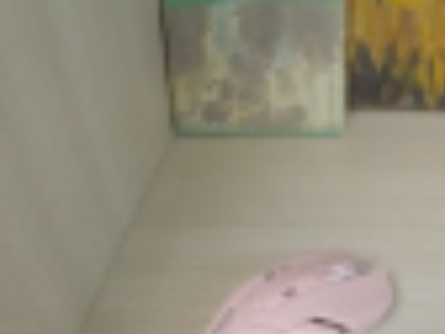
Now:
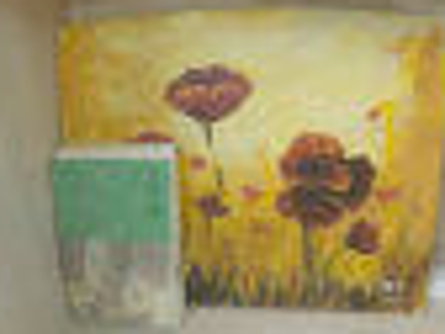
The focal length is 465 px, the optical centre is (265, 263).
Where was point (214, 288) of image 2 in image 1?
[387, 80]
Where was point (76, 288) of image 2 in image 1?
[188, 84]
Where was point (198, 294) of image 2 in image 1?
[364, 88]
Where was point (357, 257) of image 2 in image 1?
out of view
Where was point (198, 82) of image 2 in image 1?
out of view
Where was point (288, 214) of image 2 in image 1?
out of view
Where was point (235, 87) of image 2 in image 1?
out of view
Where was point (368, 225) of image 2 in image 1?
out of view
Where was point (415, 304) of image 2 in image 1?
out of view
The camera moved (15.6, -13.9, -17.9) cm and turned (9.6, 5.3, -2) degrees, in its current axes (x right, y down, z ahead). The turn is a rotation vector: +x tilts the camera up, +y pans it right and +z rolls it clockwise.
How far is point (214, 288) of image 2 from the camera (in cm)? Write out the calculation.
Match in image 1: (387, 80)
Lens distortion: too large to triangulate
Depth: about 64.2 cm
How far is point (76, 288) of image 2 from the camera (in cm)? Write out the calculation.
Match in image 1: (188, 84)
Lens distortion: too large to triangulate
Depth: about 61.5 cm
